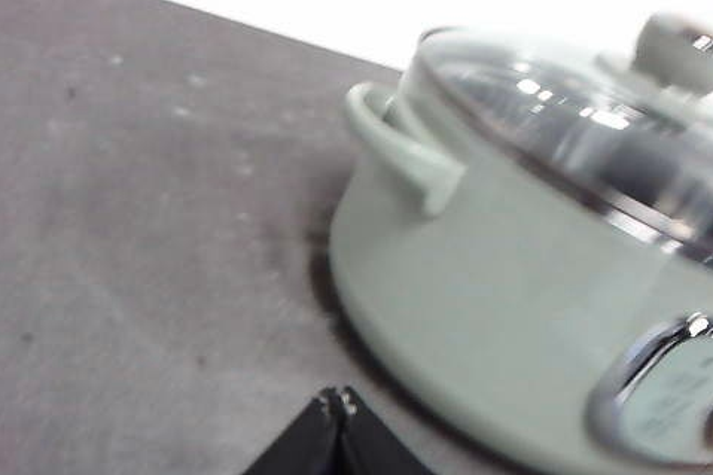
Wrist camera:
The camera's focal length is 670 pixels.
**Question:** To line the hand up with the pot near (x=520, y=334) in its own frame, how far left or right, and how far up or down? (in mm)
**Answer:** right: 76 mm and down: 50 mm

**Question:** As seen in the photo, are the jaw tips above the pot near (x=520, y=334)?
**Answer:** no

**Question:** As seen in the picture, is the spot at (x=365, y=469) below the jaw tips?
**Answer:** yes

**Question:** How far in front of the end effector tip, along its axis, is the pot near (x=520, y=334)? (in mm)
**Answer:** 138 mm

